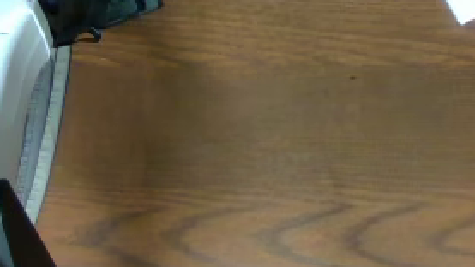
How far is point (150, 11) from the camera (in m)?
0.776
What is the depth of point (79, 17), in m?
0.719
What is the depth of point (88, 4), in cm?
72.2
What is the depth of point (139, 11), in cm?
76.5
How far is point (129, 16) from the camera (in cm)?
76.2
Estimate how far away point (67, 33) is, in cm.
77.5
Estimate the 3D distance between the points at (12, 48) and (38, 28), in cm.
4.0
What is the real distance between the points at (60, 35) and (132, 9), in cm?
8.1
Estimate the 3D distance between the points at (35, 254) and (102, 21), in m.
0.335
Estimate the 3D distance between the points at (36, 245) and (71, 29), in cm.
33.6
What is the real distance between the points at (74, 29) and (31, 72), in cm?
21.3
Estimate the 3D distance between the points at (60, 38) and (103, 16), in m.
0.052
